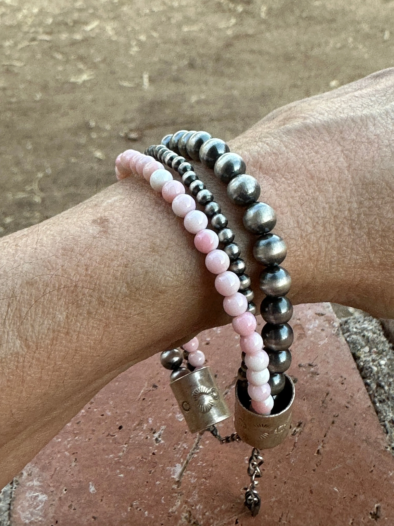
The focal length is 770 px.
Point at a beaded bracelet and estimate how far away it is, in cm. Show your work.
Position in the image: (230, 290)
Endpoints: (194, 132), (257, 511)
Apparent span = √((257 - 194)² + (511 - 132)²) = 384 px
True span ≈ 12.0 cm
Distance = focal length · true span / apparent span = 770 · 12.0 / 384 = 24.1 cm
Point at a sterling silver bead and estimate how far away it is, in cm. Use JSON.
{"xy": [229, 167], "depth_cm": 23.5}
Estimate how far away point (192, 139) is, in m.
0.251
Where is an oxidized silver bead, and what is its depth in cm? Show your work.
Position in the image: (243, 190)
Endpoints: (227, 193), (259, 187)
Apparent span = √((259 - 227)² + (193 - 187)²) = 33 px
True span ≈ 1.0 cm
Distance = focal length · true span / apparent span = 770 · 1.0 / 33 = 23.3 cm
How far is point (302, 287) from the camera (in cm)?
25.8
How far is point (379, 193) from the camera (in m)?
0.246
